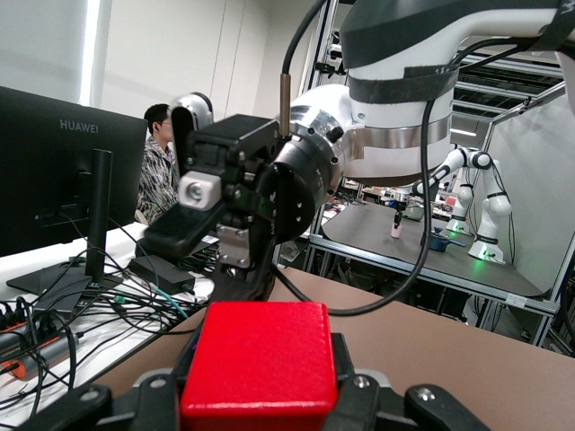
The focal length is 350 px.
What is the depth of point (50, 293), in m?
0.68
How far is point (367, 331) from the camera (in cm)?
93.6
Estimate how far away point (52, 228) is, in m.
0.76
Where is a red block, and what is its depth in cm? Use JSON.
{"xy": [261, 364], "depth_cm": 12.3}
